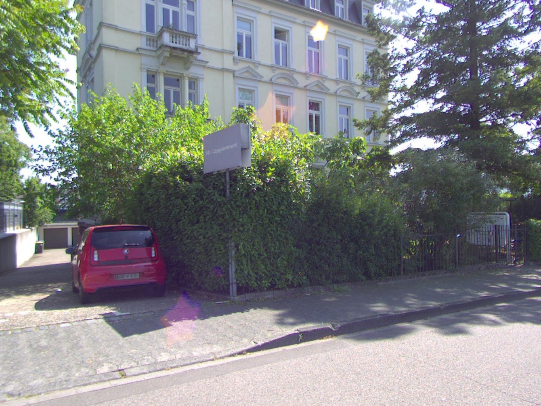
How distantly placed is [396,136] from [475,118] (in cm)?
290

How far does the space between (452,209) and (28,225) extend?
35.6 meters

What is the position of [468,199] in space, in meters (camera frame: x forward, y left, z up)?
(11.84, -5.66, 0.09)

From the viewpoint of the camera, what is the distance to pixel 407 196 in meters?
11.0

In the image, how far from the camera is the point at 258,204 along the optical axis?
7.26m

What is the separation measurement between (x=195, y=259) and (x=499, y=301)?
5.81m

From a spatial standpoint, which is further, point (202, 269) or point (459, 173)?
point (459, 173)

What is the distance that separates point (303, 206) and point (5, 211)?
84.5 feet

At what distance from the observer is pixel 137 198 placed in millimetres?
10641

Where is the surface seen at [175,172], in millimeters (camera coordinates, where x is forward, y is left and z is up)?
(8907, 2173, 656)

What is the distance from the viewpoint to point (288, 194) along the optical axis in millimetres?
7681

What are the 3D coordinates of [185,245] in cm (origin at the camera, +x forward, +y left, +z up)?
(810, 176, -84)

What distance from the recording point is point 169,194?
871 centimetres

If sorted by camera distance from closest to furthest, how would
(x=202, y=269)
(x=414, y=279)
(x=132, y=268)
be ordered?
(x=132, y=268) < (x=202, y=269) < (x=414, y=279)

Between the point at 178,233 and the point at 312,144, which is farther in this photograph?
the point at 312,144

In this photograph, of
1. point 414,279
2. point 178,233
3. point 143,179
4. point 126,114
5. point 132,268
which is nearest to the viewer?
point 132,268

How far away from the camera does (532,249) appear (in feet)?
43.8

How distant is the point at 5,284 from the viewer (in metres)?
11.6

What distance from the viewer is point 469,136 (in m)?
14.0

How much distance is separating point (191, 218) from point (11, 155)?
48.1 metres

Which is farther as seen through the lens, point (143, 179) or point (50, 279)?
point (50, 279)

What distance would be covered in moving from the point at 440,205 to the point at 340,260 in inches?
156

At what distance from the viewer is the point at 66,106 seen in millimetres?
11410
